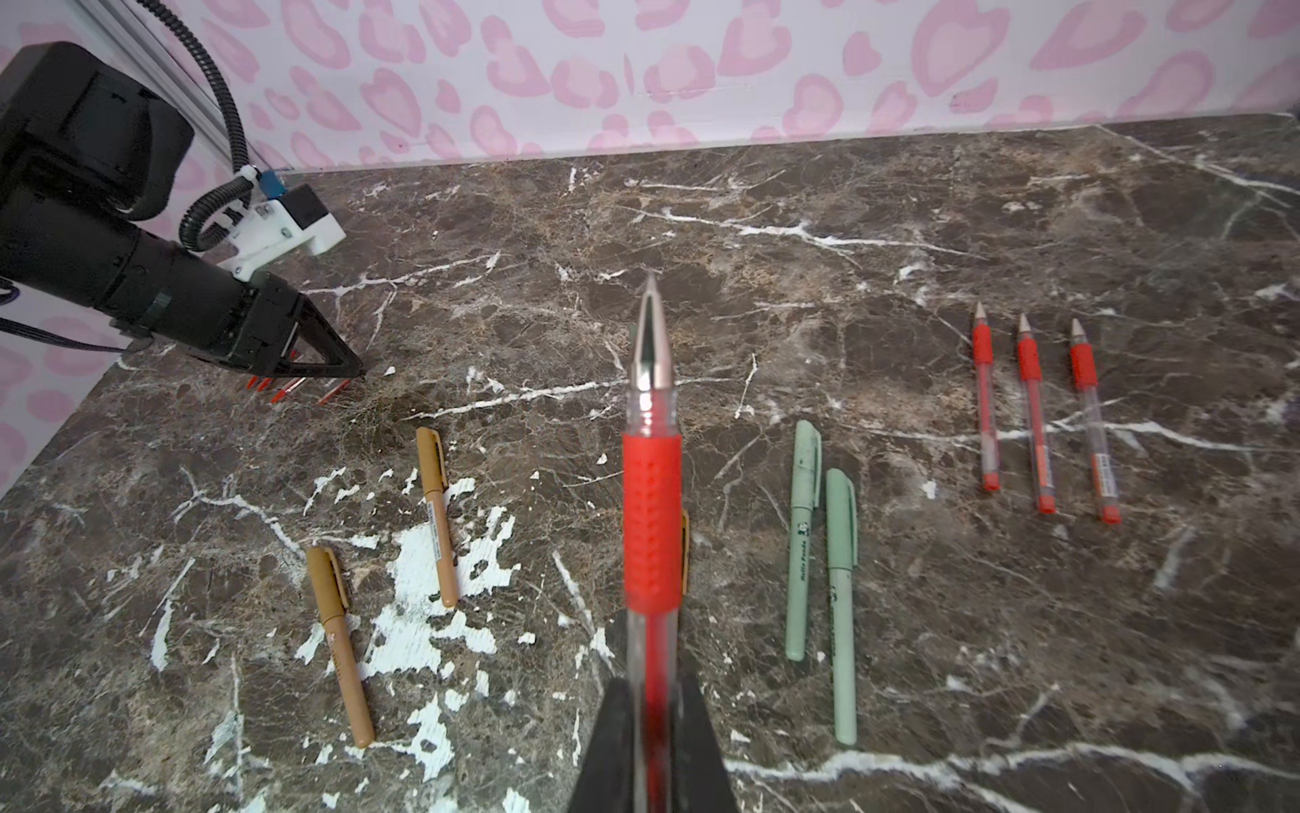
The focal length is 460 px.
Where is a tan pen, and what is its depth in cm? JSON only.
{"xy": [322, 566], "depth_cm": 33.0}
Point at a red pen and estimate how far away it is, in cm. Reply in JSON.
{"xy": [1026, 348], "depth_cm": 30.9}
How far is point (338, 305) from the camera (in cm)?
48.1
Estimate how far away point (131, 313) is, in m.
0.286
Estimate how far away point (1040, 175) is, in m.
0.388
